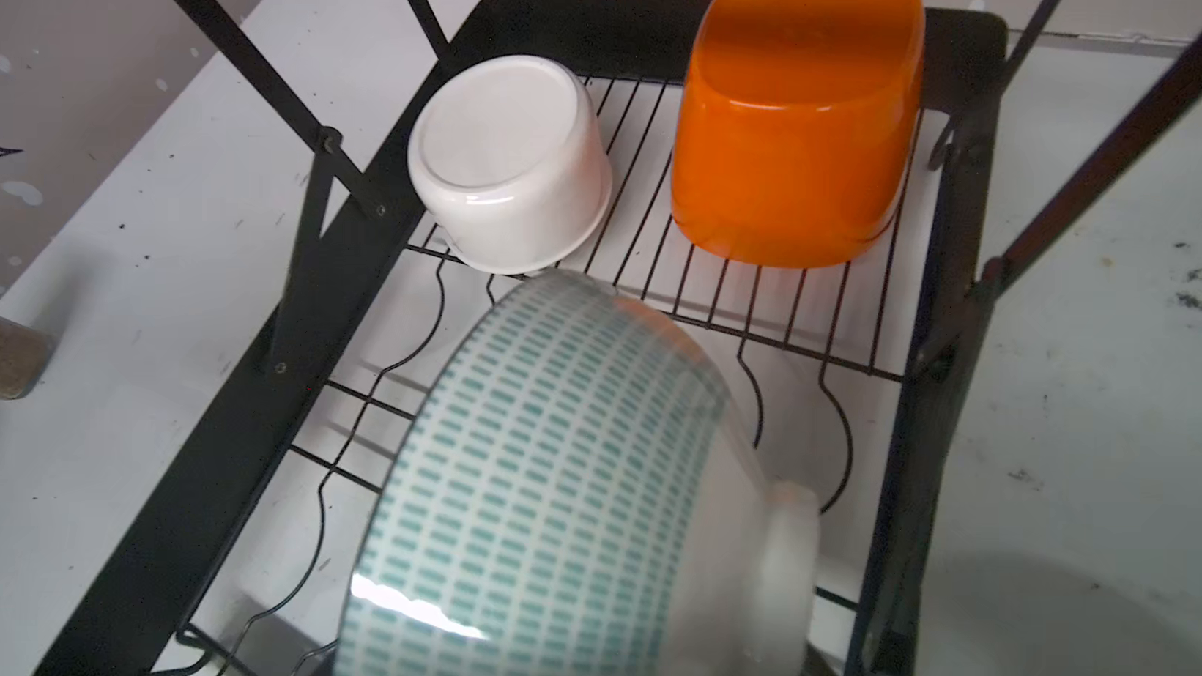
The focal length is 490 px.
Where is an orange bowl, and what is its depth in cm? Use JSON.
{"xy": [799, 107], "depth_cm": 18.2}
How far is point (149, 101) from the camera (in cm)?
53.3
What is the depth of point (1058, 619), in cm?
18.6
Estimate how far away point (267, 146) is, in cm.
42.9
